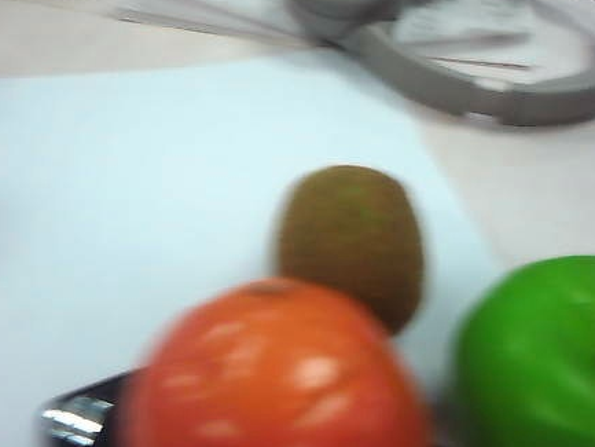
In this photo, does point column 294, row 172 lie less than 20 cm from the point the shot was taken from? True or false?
False

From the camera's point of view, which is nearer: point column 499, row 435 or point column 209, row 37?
Point column 499, row 435

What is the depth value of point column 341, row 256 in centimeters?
20.6 cm

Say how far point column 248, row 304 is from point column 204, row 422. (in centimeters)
3.1 cm

